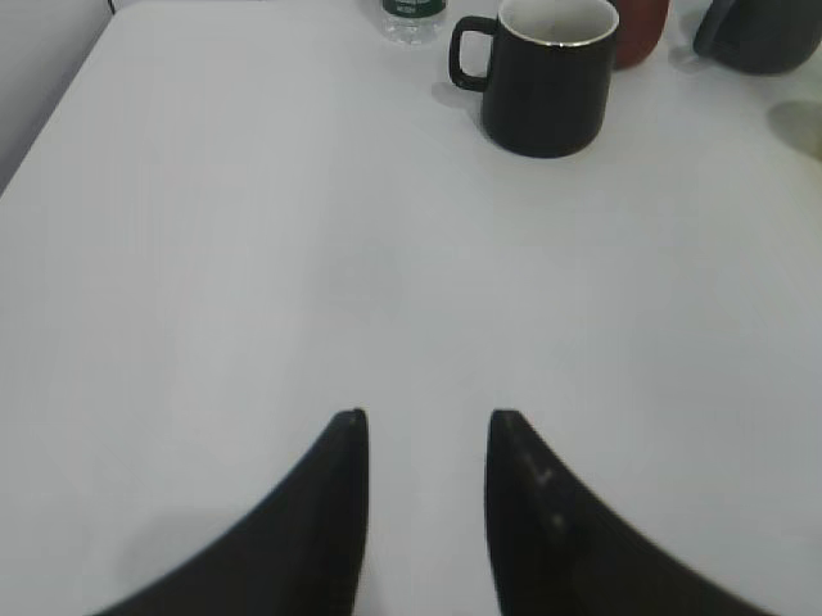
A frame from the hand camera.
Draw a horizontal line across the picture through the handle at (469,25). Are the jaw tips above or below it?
In the picture, the jaw tips are below the handle at (469,25).
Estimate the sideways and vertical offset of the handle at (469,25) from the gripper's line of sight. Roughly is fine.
Shift 4 cm right and 9 cm up.
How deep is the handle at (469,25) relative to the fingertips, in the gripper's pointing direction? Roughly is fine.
39 cm or so.
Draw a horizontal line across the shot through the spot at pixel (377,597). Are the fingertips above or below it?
In the shot, the fingertips are above the spot at pixel (377,597).
